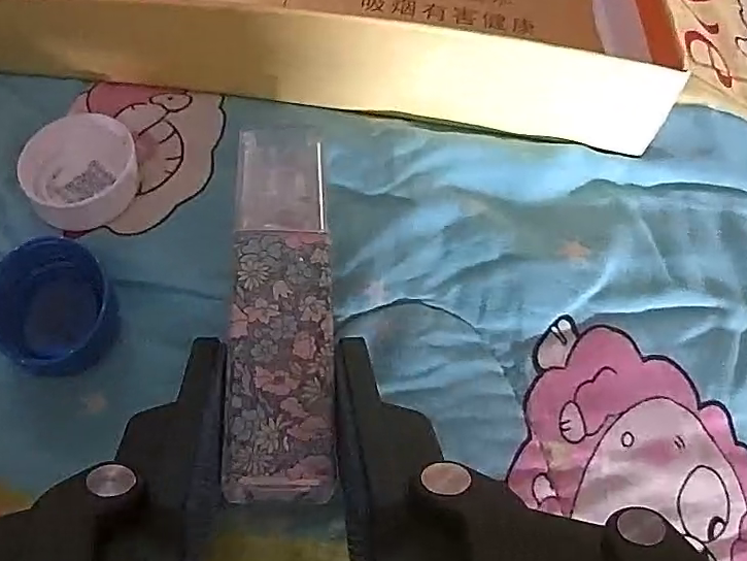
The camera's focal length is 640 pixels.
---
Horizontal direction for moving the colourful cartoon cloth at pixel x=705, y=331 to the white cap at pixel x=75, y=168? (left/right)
Left

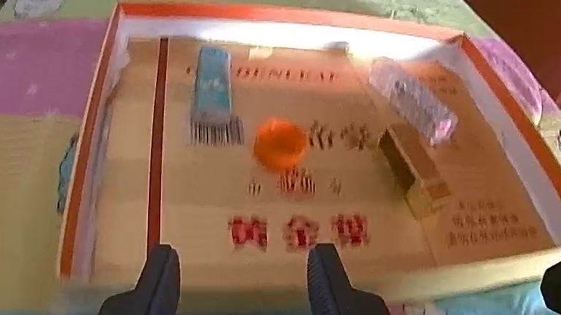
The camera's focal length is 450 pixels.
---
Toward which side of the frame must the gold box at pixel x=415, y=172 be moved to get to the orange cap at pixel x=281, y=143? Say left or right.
Left

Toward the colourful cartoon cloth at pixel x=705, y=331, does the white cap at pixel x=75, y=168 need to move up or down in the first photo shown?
Down

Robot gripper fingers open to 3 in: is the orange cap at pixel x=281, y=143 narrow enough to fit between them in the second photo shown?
Yes

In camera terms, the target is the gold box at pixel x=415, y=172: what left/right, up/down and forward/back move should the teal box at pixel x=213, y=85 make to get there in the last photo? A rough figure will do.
Right 5 in, down 2 in and back 1 in

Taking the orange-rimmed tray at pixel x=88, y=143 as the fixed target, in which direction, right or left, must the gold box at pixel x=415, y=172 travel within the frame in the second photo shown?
Left

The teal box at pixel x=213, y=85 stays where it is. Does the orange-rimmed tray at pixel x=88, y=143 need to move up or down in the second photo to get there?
Up

